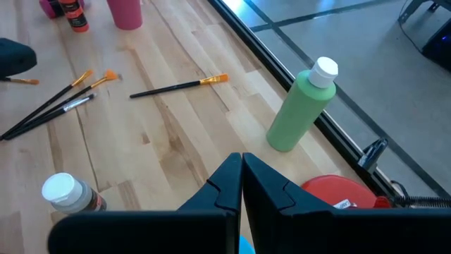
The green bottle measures 2 inches across.
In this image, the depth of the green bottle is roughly 11 inches.
